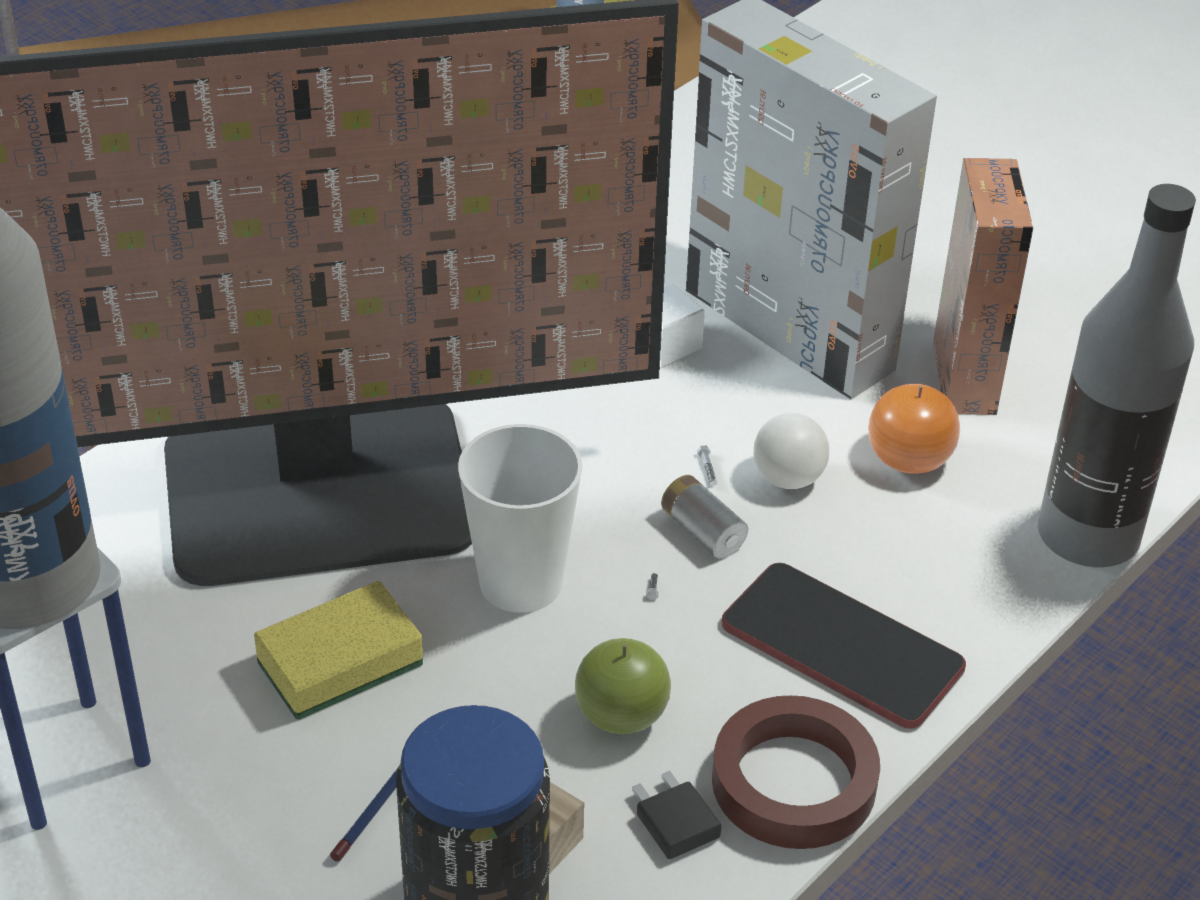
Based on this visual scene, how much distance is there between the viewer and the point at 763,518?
1569mm

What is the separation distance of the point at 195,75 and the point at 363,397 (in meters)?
0.293

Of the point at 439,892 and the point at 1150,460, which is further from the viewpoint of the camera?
the point at 1150,460

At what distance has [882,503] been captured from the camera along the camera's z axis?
158.3cm

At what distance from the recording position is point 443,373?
1521mm

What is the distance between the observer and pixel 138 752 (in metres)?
1.375

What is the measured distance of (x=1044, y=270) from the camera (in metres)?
1.797

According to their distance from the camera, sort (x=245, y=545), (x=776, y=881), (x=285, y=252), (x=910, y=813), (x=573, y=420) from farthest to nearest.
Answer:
(x=910, y=813), (x=573, y=420), (x=245, y=545), (x=285, y=252), (x=776, y=881)

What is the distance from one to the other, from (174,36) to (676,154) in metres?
0.826

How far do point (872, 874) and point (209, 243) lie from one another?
116.3cm

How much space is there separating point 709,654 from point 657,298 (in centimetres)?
25.6

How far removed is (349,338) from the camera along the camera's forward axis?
148.2 cm

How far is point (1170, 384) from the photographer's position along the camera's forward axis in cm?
142.7

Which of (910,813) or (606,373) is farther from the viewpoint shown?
(910,813)

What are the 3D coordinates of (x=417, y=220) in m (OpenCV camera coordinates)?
(-0.123, -0.154, 1.426)

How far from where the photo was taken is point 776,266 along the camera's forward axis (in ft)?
5.447

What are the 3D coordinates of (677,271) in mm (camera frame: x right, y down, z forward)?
(65, -150, 1786)
